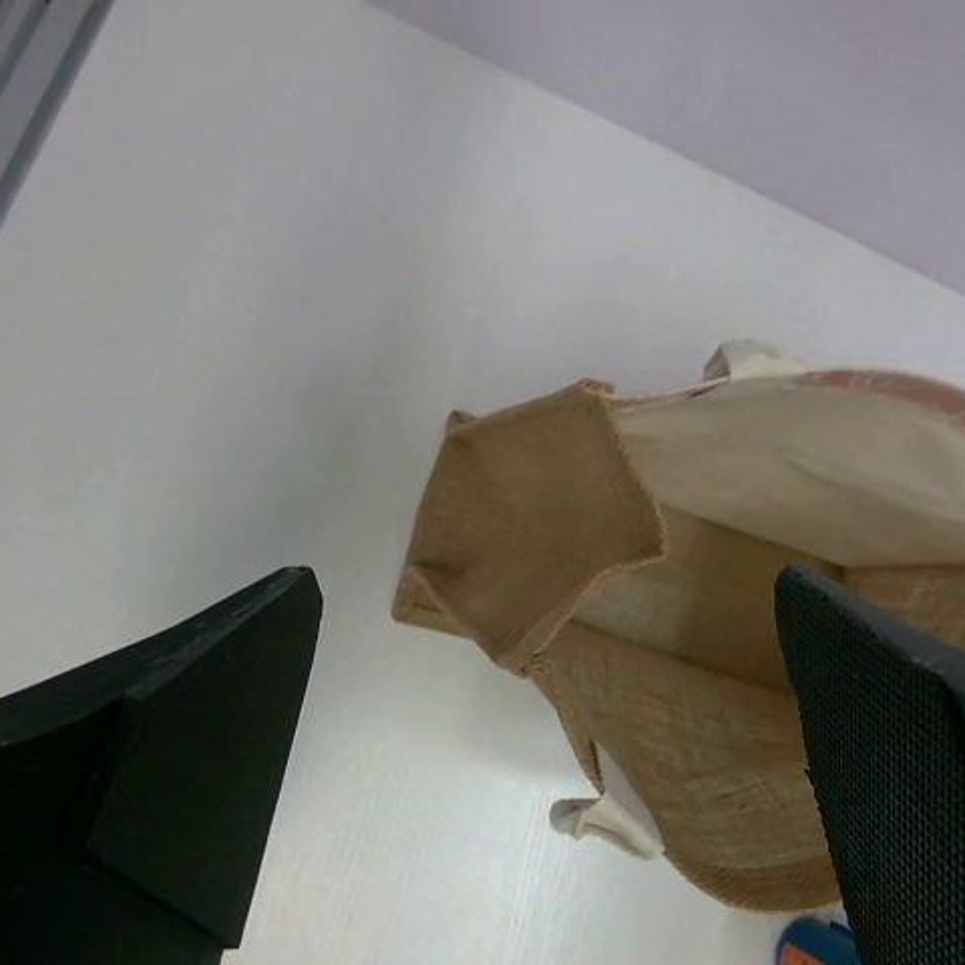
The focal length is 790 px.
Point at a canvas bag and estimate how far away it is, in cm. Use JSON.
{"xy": [608, 533], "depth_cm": 32.3}
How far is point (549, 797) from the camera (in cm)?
52.1
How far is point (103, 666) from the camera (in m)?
0.095
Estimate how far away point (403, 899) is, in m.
0.481
